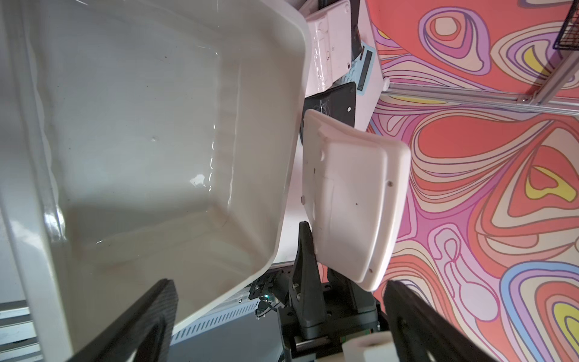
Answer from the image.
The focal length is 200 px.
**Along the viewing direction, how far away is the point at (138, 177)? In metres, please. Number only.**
0.254

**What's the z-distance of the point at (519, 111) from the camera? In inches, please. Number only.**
25.2

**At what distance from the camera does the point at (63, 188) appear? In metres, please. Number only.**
0.208

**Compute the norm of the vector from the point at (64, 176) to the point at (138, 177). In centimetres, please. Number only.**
6.2

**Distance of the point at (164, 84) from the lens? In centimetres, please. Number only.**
24.5

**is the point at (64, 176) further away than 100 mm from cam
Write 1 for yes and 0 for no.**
1

